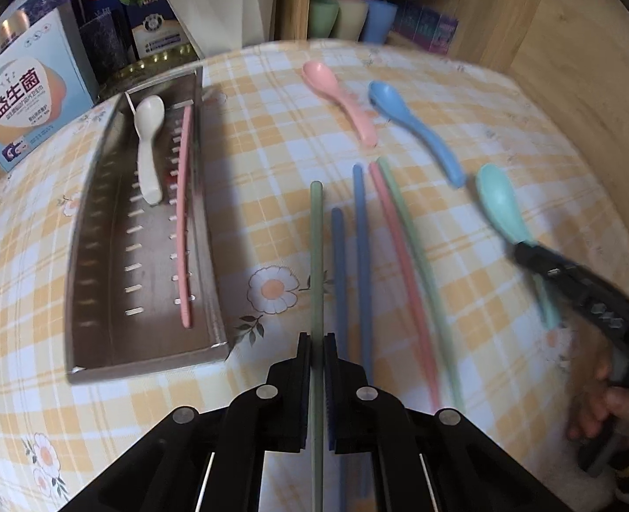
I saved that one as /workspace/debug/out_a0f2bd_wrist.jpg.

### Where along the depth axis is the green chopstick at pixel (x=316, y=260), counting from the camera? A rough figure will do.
Around 16 centimetres

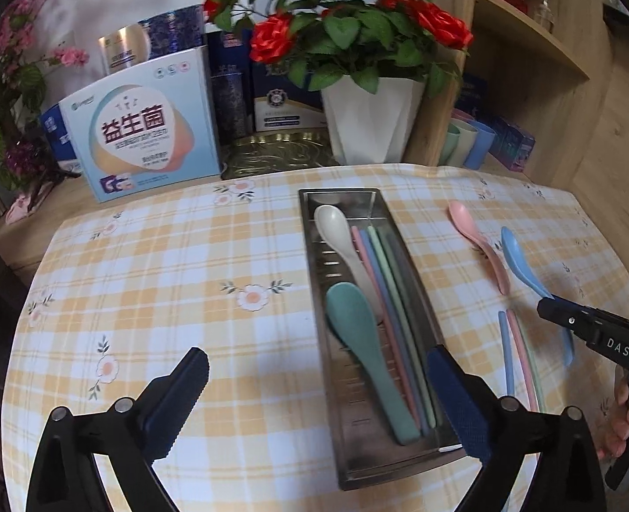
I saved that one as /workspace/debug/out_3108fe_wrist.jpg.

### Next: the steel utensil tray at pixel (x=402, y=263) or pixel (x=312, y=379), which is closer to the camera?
Pixel (x=312, y=379)

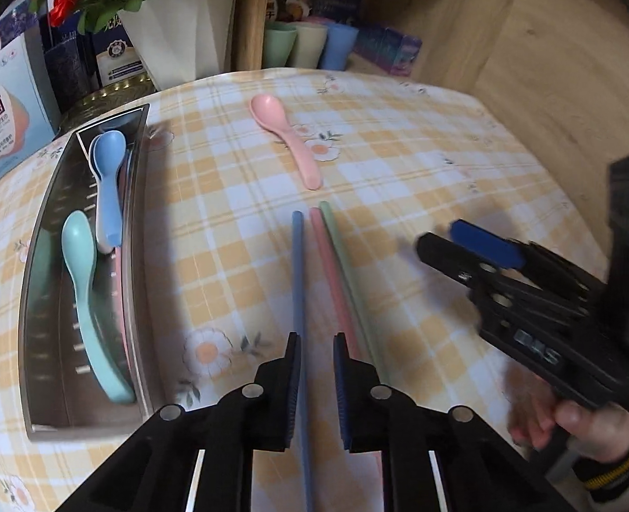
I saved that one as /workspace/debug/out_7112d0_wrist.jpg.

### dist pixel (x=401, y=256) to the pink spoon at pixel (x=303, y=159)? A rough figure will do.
Around 11 centimetres

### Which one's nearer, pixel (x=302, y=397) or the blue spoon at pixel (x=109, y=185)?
Pixel (x=302, y=397)

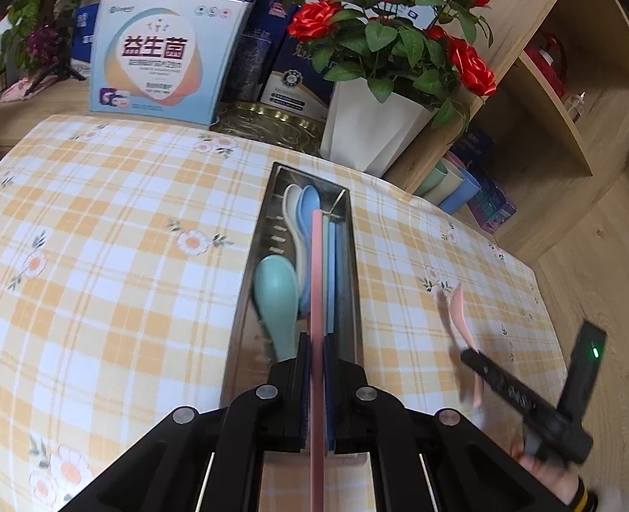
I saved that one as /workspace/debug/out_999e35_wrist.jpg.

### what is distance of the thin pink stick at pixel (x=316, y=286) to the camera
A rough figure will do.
Around 14 centimetres

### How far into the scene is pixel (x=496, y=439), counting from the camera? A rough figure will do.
Around 22 centimetres

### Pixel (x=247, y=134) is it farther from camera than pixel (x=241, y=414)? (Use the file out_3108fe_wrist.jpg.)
Yep

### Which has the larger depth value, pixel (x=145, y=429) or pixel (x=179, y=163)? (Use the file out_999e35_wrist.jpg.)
Pixel (x=179, y=163)

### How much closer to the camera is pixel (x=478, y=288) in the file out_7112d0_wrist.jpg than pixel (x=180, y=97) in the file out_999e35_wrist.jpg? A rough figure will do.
25 centimetres

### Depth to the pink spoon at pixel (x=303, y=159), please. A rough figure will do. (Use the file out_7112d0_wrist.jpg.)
Around 22 centimetres

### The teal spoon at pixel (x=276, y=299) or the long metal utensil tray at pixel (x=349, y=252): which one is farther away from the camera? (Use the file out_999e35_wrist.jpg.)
The long metal utensil tray

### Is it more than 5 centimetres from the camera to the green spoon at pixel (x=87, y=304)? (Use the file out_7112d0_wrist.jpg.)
Yep

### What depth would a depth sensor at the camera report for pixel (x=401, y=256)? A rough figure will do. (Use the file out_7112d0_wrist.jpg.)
Around 20 centimetres

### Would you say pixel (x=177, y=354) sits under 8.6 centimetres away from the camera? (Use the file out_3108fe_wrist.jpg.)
Nope

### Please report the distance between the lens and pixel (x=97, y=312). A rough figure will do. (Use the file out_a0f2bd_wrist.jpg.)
Around 13 centimetres

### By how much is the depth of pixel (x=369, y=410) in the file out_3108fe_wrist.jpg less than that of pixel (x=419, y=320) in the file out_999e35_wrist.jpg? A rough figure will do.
11 centimetres

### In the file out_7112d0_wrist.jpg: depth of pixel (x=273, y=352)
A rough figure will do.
Around 15 centimetres

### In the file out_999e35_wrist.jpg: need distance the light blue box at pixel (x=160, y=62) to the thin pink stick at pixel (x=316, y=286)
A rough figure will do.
Around 45 centimetres

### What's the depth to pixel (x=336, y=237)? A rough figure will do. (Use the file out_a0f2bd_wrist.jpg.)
Around 17 centimetres

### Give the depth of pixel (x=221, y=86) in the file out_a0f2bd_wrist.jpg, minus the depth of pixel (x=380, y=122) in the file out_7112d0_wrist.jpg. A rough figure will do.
-5 centimetres

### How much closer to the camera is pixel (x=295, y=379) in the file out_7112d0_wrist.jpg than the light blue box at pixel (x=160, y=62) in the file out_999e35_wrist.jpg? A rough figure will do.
21 centimetres

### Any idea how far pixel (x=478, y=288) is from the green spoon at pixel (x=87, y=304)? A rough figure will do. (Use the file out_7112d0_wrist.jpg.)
Around 22 centimetres

